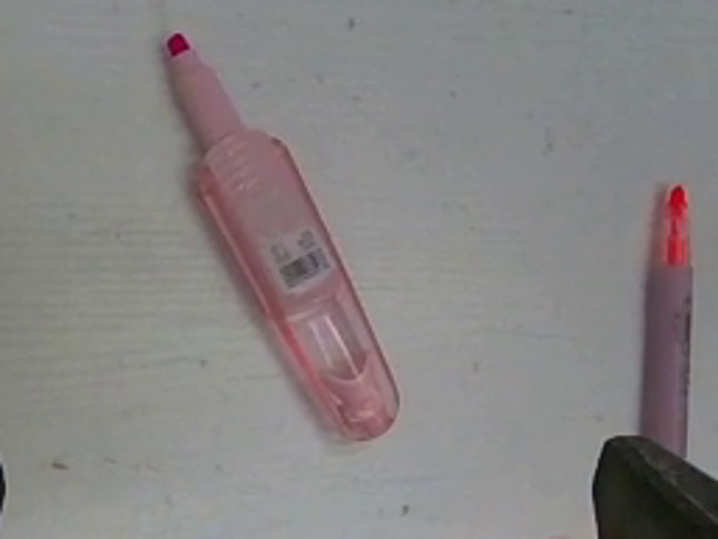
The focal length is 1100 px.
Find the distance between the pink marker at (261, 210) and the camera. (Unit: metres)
0.287

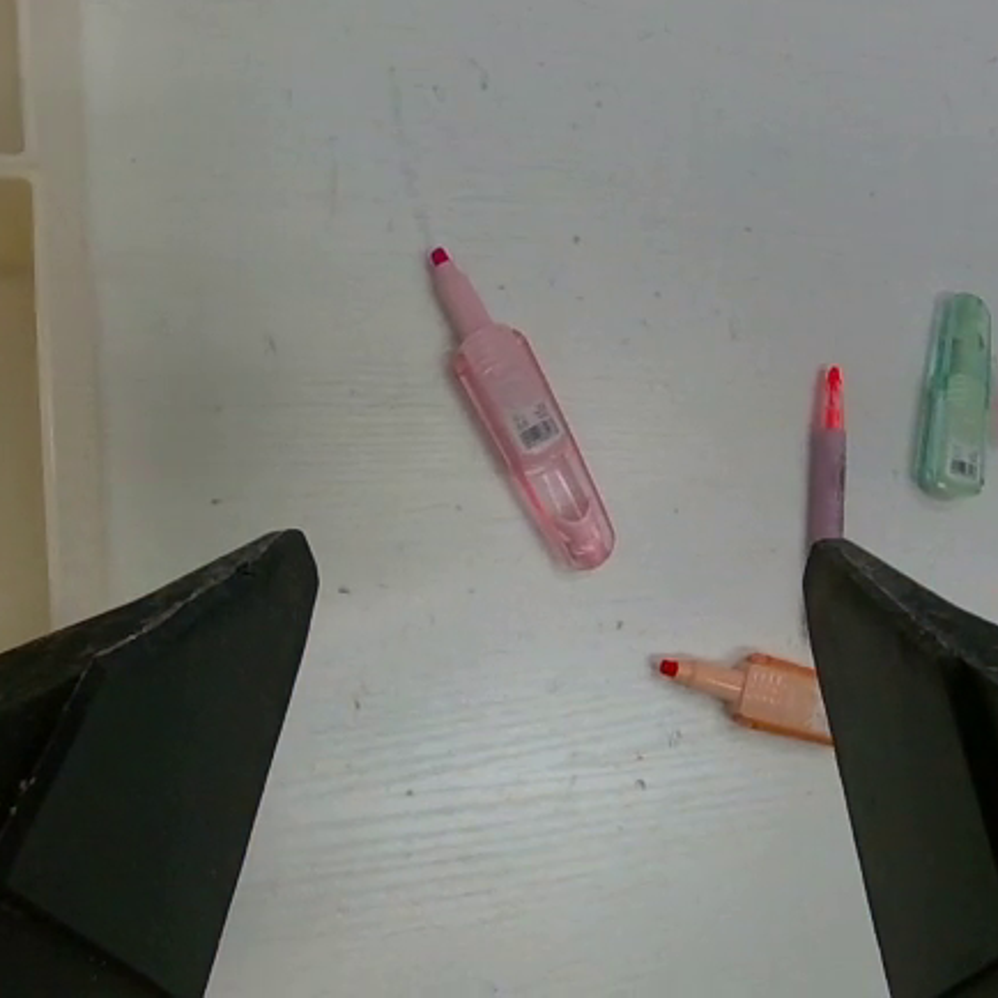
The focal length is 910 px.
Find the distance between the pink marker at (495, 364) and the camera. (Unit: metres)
0.298

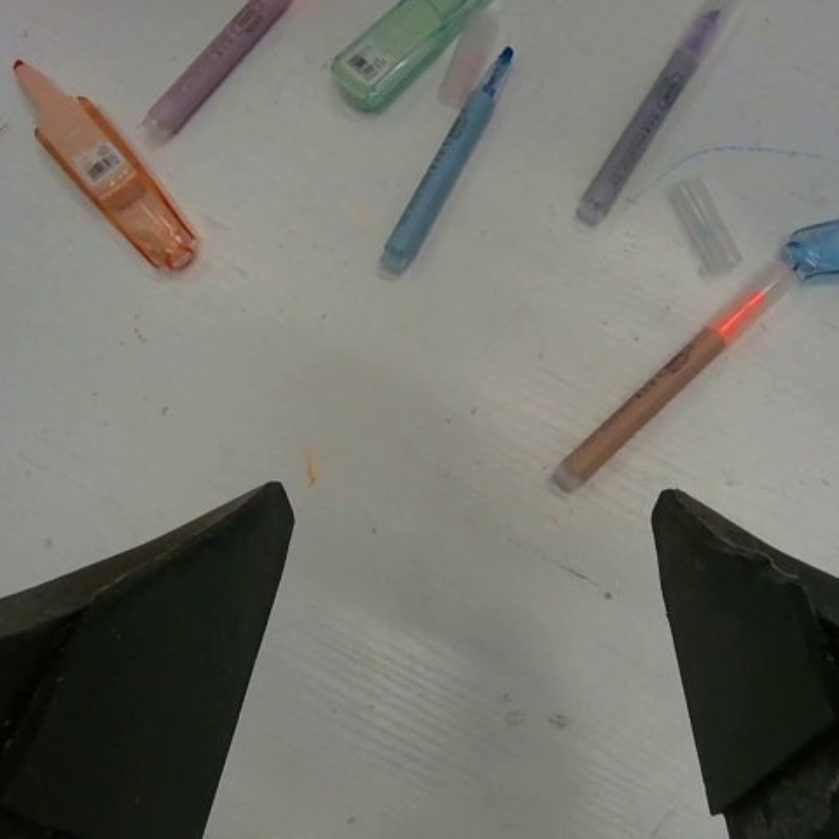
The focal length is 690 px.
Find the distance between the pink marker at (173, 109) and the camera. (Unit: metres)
0.277

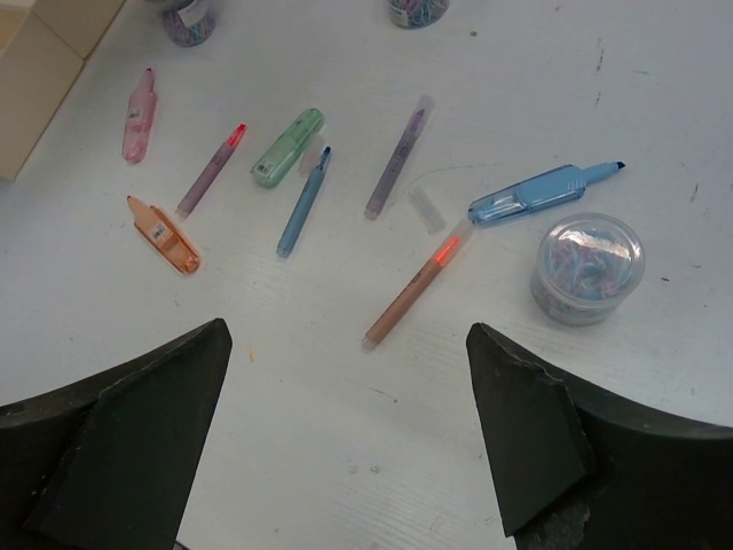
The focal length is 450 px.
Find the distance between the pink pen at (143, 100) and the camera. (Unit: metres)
0.467

